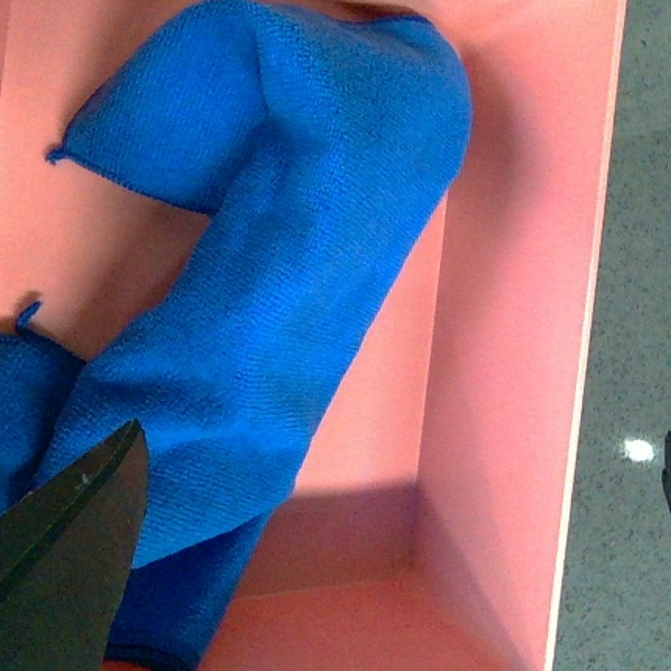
From the fingertips, the distance to the bin at pixel column 523, row 281 comes to 21.7 centimeters.
